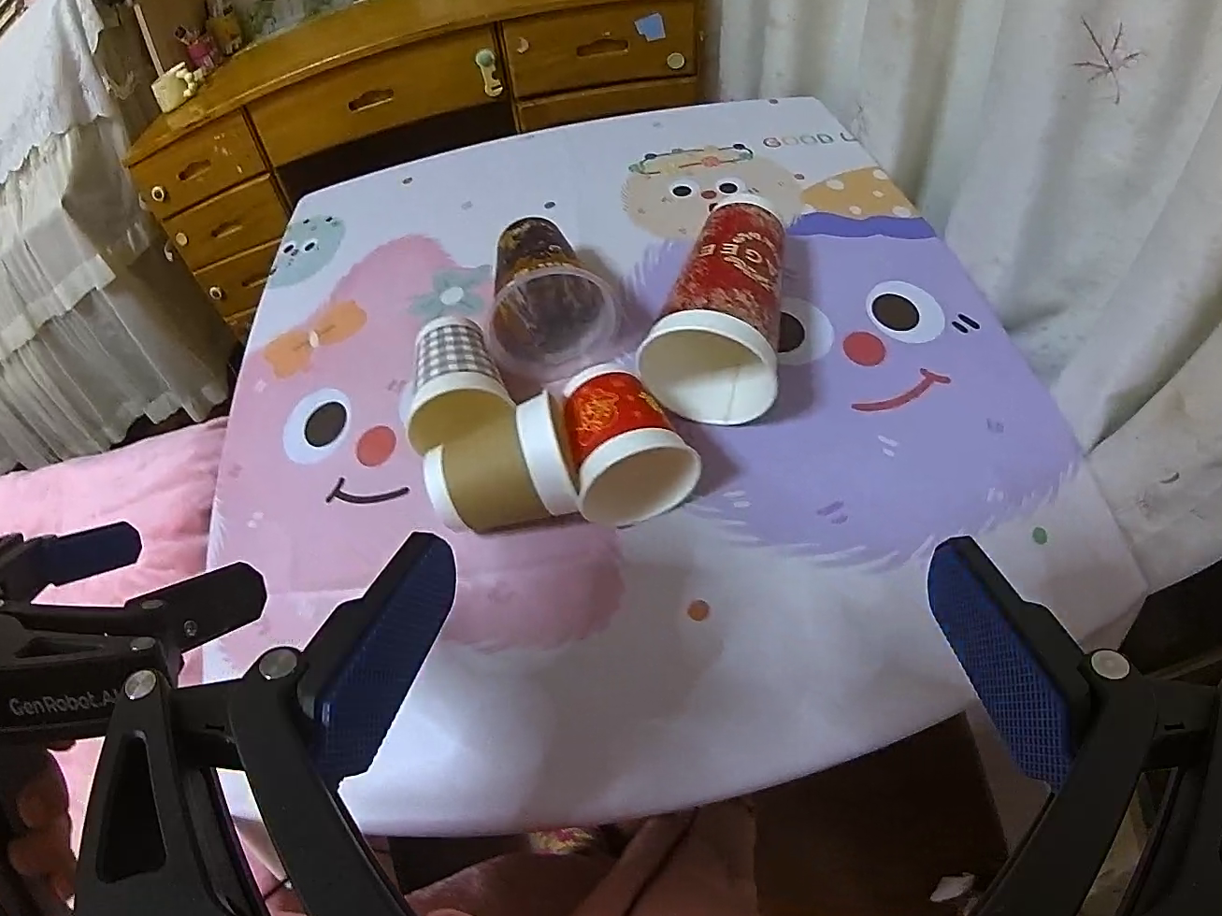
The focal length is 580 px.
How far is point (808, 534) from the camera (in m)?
0.34
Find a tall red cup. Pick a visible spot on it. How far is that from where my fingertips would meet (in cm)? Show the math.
Where the fingertips would meet: pixel (694, 543), depth ≈ 12.9 cm
Tall red cup: pixel (730, 271), depth ≈ 36.6 cm
Ahead = object depth − fingertip depth = 36.6 − 12.9 = 23.7 cm
Right of the fingertips ≈ 2.5 cm
Down from the fingertips ≈ -11.0 cm
Straight-line distance = √(ahead² + right² + down²) = √(23.7² + 2.5² + (-11.0)²) = 26.2 cm
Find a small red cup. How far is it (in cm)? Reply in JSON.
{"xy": [619, 439], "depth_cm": 30.8}
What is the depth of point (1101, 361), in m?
0.34
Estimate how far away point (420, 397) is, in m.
0.32
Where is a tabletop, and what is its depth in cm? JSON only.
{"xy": [814, 142], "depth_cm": 60.7}
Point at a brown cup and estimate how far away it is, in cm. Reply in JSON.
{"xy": [497, 481], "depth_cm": 30.7}
